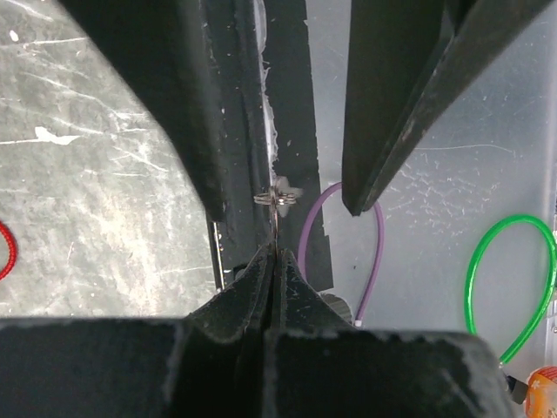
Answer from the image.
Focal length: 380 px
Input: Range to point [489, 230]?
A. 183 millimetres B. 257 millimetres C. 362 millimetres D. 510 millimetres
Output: D
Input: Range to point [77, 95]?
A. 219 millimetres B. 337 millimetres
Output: B
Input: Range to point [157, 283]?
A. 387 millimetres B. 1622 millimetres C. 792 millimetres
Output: A
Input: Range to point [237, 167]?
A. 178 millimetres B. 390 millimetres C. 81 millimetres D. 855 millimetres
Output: B
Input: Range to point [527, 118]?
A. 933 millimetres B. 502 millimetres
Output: B
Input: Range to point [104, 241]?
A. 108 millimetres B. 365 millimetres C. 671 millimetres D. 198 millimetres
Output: B
